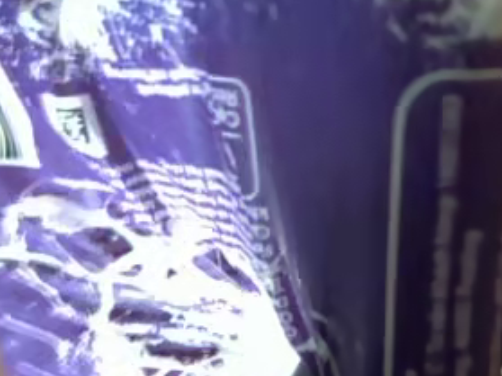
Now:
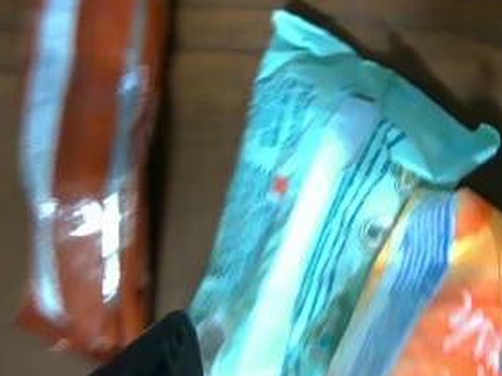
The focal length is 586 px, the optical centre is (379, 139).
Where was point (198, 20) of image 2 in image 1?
out of view
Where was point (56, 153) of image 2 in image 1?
out of view
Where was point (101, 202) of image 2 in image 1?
out of view
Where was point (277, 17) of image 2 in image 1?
out of view
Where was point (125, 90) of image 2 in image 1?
out of view
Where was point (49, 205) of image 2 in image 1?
out of view
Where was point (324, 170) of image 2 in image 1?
out of view
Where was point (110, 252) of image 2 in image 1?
out of view
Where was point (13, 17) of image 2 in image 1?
out of view
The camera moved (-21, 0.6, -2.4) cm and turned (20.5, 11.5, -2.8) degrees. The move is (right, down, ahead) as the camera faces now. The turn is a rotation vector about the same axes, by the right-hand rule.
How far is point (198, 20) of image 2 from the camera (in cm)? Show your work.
Same point in image 1: out of view, so can't triangulate
Depth ≈ 19.7 cm
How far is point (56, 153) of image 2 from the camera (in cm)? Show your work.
Same point in image 1: out of view, so can't triangulate
Depth ≈ 17.2 cm
